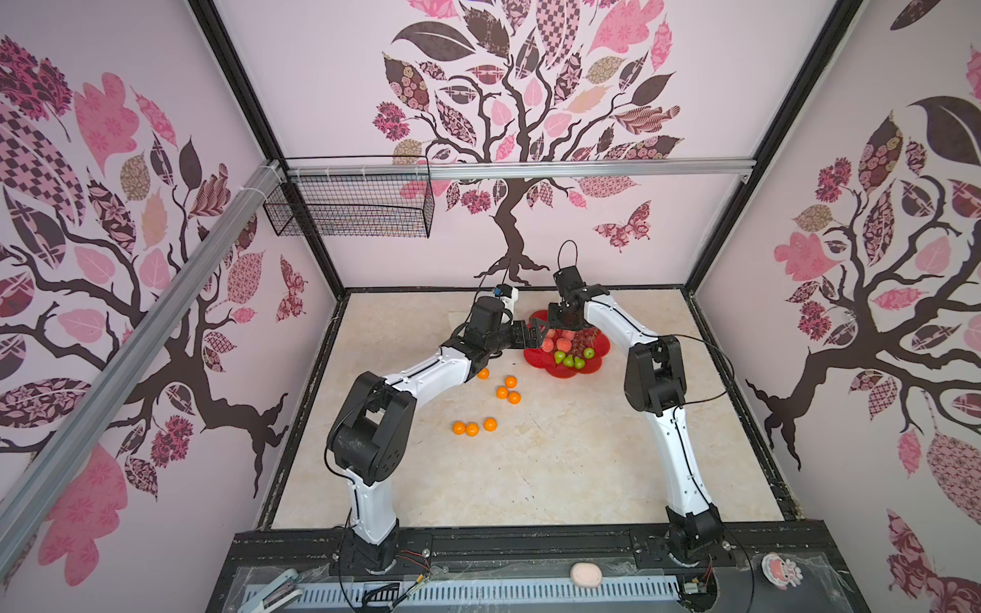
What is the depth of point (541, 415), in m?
0.951
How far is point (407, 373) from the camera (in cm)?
56.8
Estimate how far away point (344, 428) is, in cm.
51.2
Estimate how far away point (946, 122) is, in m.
0.559
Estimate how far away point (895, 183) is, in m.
0.632
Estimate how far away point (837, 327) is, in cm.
74.4
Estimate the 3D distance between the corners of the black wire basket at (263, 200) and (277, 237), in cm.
8.4
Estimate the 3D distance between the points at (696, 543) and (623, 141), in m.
0.876
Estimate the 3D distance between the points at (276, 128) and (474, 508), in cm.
98.0
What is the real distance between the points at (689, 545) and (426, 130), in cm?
102.1
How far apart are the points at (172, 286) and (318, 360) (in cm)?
52.7
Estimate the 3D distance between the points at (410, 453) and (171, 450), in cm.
44.3
